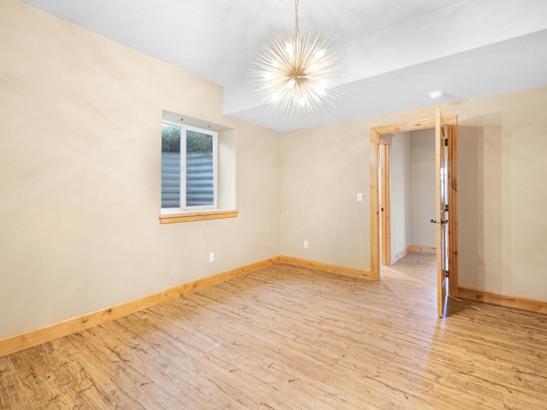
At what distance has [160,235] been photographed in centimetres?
295

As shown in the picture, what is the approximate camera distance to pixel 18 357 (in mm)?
1906

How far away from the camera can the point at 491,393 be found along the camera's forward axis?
1600mm

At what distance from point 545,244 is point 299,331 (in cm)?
259

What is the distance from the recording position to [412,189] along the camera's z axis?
5822 millimetres

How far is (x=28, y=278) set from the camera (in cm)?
204

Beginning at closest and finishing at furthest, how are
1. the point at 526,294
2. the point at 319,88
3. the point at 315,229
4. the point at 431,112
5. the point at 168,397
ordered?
the point at 168,397 < the point at 319,88 < the point at 526,294 < the point at 431,112 < the point at 315,229

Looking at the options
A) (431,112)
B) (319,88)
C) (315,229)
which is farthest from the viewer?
(315,229)

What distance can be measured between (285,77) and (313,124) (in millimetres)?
2516

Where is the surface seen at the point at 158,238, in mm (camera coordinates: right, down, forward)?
(-1258, 366, 2932)

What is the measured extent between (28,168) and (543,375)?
12.6 ft

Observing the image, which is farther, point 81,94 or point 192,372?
point 81,94

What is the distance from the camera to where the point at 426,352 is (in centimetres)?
201

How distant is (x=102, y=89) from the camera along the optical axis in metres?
2.45

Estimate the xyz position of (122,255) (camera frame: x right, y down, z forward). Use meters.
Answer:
(-1.47, 0.50, 2.62)

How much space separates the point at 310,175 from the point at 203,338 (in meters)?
2.93

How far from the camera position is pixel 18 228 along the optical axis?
6.53 feet

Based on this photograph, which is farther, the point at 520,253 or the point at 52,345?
the point at 520,253

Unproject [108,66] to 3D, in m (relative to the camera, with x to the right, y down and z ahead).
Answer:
(-1.53, -1.28, 2.48)

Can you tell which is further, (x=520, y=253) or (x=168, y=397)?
(x=520, y=253)

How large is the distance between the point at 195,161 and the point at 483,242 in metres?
3.58

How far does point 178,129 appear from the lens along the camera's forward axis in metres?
3.47

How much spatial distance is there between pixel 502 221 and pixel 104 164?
406 cm
